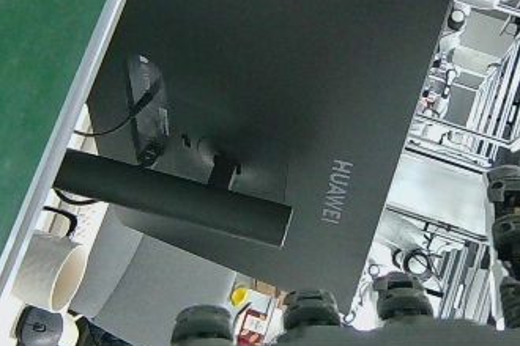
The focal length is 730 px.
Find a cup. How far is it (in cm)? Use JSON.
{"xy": [49, 276], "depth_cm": 81.9}
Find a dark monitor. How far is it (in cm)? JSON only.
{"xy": [284, 36], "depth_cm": 57.6}
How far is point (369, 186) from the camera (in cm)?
68.4
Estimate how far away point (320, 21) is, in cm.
55.4
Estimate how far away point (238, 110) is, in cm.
65.8
